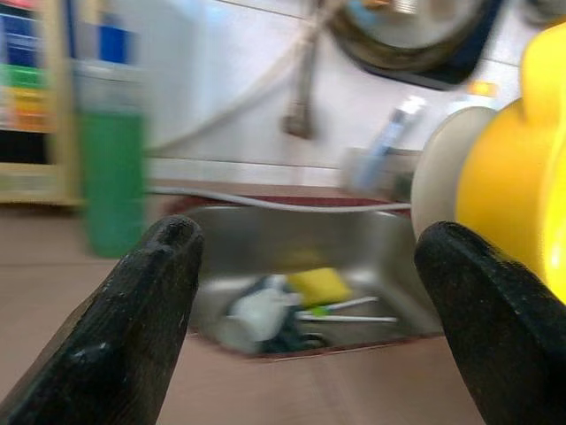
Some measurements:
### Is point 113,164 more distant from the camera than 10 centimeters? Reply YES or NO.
YES

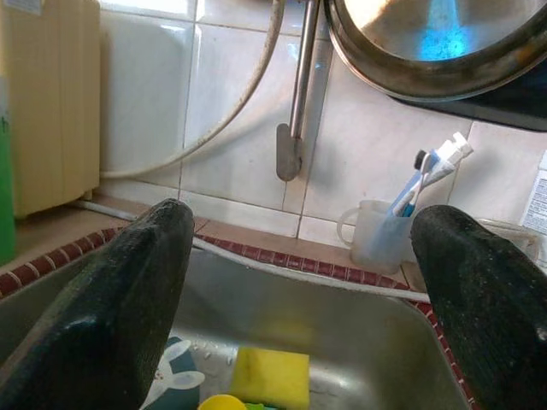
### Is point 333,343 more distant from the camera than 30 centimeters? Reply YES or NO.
YES

